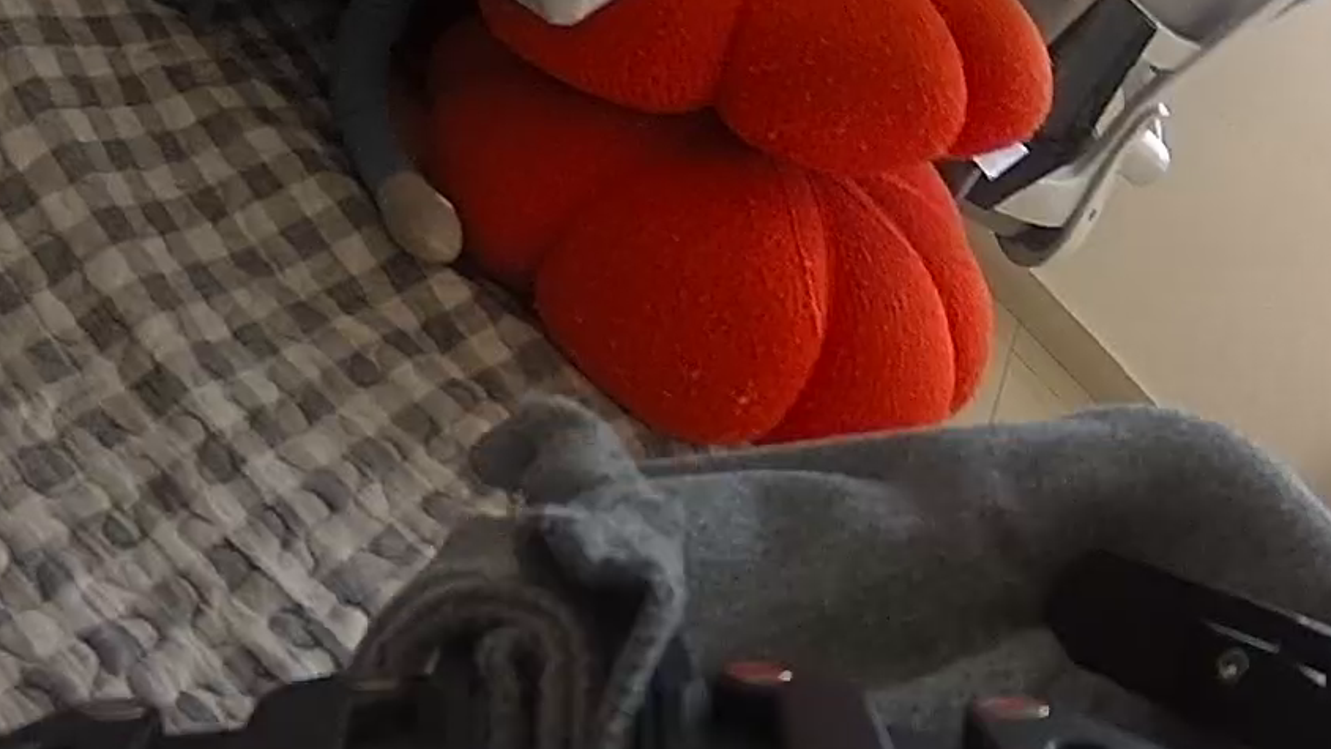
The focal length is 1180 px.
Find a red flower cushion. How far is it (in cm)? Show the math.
Pixel: (740, 297)
Endpoints: (642, 418), (733, 135)
Apparent span = sqrt((733 - 642)**2 + (418 - 135)**2) = 297 px
Real span ~ 14.9 cm
Distance from the camera = focal length * real span / apparent span = 1180 * 14.9 / 297 = 59.2 cm
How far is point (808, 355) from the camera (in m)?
0.56
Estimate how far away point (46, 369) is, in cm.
41.3
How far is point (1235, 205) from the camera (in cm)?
204.5
